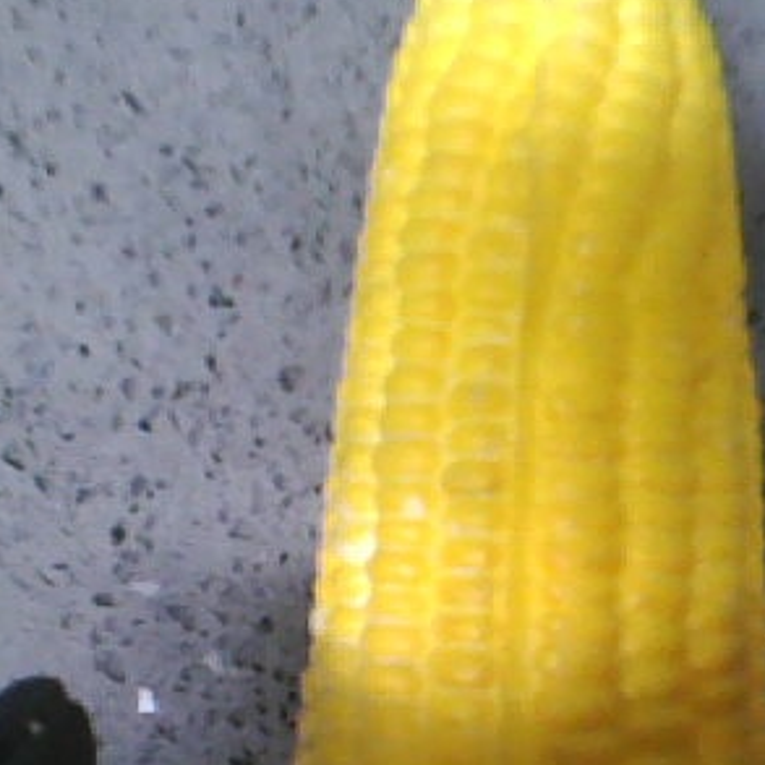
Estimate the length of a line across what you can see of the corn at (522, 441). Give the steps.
Physical size ≈ 4.5 cm
Endpoints: (335, 441), (758, 441)
Size in the image = 758 - 335 = 423 px
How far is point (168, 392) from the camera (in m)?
0.165
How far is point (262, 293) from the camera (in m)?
0.169
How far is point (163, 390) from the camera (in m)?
0.165
